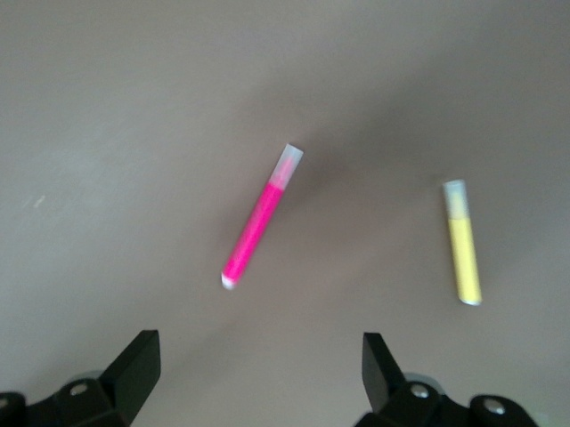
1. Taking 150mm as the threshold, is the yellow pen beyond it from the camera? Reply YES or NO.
YES
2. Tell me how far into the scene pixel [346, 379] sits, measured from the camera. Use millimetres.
roughly 370mm
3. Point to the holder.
holder not visible
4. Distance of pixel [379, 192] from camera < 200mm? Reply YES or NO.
NO
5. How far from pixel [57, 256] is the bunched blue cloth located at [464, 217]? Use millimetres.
not in view
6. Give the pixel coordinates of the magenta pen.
[260, 217]
